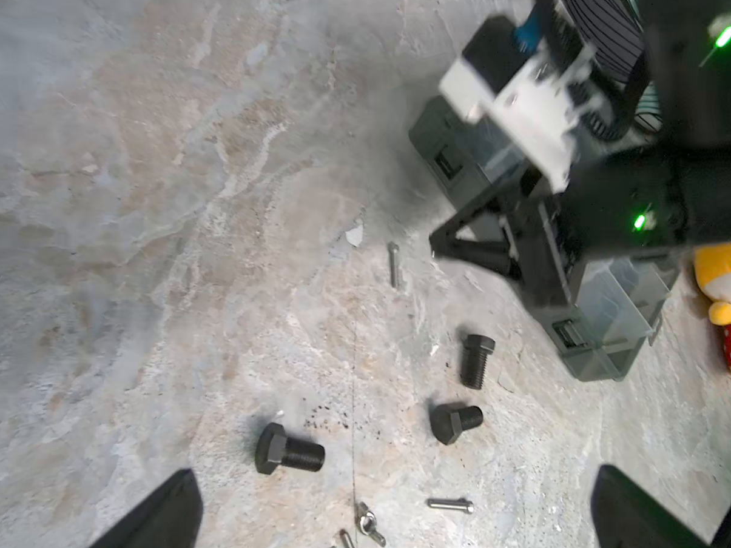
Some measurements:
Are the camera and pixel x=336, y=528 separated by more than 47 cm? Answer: No.
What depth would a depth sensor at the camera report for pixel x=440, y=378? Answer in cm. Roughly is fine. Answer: It's about 34 cm away.
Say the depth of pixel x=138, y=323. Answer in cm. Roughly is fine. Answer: Roughly 27 cm.
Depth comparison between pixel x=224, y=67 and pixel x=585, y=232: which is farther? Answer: It's pixel x=224, y=67.
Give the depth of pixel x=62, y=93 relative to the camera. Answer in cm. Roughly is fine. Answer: About 29 cm from the camera.
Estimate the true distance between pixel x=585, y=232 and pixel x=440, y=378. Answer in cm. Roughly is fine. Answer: My estimate is 17 cm.
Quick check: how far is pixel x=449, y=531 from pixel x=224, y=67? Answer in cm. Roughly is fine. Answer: Roughly 39 cm in a straight line.
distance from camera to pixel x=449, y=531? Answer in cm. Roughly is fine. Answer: Close to 30 cm.
